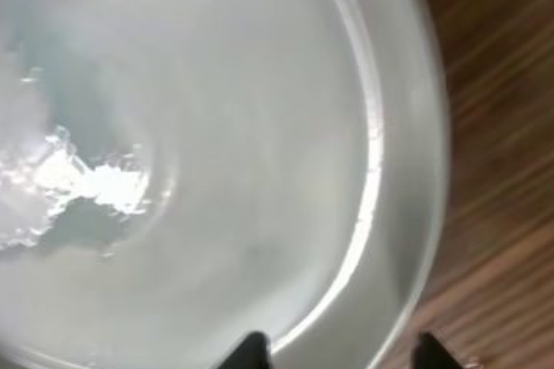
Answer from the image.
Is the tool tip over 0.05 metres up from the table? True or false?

false

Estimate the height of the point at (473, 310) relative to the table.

It's 0.000 metres up.

